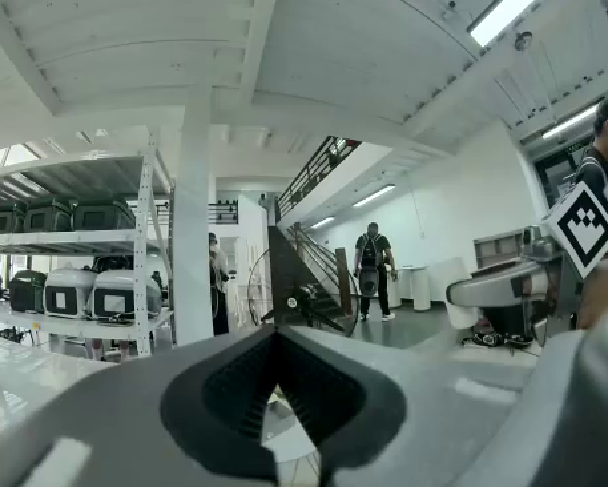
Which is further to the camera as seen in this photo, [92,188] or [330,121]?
[330,121]

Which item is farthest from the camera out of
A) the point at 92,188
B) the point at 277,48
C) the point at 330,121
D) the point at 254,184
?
the point at 254,184

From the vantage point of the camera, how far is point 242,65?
3.923 feet

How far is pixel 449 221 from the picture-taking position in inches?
117.18

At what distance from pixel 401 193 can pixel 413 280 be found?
63.57 inches

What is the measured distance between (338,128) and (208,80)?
130.3cm

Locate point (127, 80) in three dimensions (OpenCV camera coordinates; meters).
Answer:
(-1.407, -1.337, 0.940)

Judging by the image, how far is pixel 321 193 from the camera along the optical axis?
3.87 m

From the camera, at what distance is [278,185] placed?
20.781 ft

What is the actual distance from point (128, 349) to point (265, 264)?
230.7 cm

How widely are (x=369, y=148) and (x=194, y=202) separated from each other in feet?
8.07

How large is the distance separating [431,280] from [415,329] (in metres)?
1.23

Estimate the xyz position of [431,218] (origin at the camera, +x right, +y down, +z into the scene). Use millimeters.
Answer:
(2202, -386, 3228)

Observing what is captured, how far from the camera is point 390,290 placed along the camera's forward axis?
12.377ft

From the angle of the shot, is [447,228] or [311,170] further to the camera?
[311,170]

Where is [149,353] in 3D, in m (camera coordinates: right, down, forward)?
(-0.591, 0.457, 0.609)

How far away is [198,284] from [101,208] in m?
0.69

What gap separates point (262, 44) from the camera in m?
0.93

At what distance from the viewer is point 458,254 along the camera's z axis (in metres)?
2.87

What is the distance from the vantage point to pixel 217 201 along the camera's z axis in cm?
624.2

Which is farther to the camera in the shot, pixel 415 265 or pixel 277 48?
pixel 415 265

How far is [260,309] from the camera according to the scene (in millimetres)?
3417

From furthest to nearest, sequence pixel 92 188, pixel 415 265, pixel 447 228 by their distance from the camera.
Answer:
1. pixel 415 265
2. pixel 447 228
3. pixel 92 188
